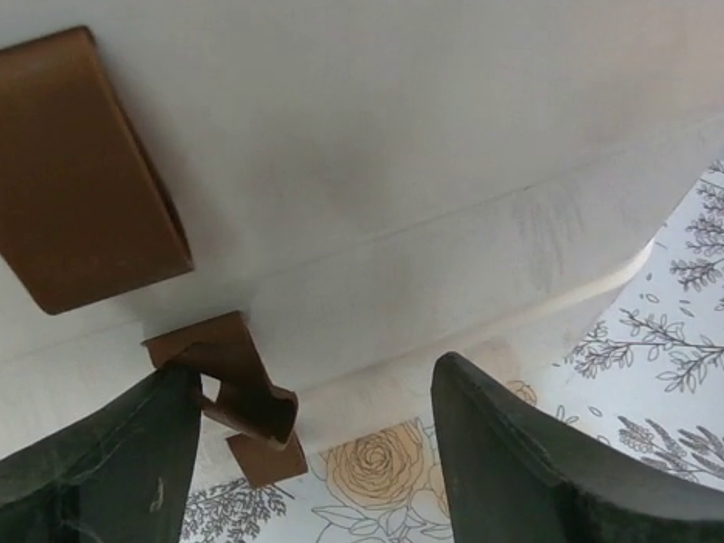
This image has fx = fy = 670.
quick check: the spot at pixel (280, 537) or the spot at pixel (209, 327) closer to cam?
the spot at pixel (209, 327)

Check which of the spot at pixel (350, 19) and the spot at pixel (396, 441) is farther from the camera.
the spot at pixel (396, 441)

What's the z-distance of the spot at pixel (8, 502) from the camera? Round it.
0.07 m

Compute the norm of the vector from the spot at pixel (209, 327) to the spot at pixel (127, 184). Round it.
0.06 m

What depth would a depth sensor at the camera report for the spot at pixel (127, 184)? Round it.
0.09 m

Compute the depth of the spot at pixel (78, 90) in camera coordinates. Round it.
0.08 m

